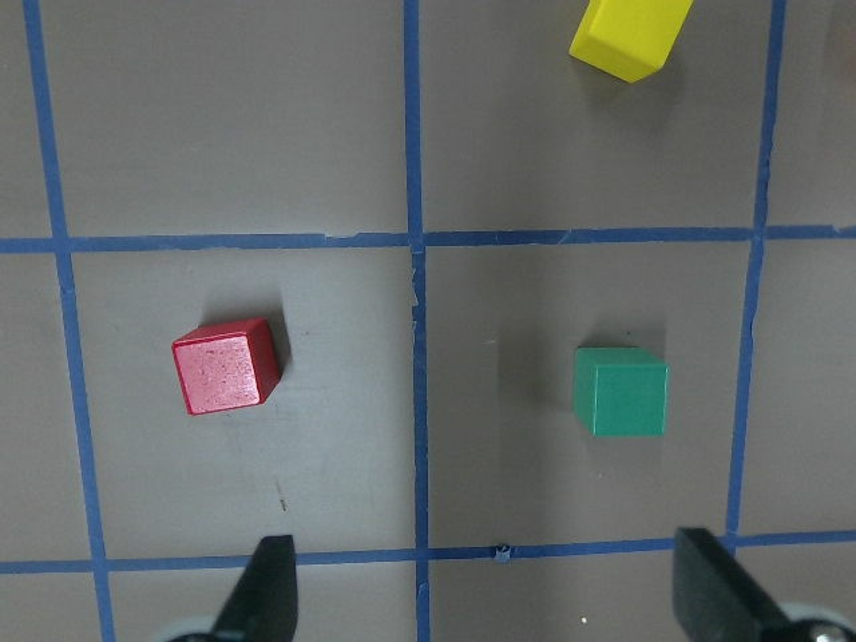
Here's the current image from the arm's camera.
The green block at <619, 381>: how far in front of the fingers, along the direction the hand points? Answer in cm.
Approximately 24.4 centimeters.

Where's the red block at <228, 364> relative to the claw, left or right?
Left.

10 centimeters forward along the gripper axis — would that still leave it short of the red block at <228, 364>? Yes or no?
Yes.

Give the horizontal offset in the image from the fingertips to the green block at <619, 381>. Answer in cm.
10.8 centimeters right.

In the wrist-mounted camera's picture, how far above or below the tool's aim does the red block at <228, 364> appear? Answer in cm.
0.6 centimeters up.

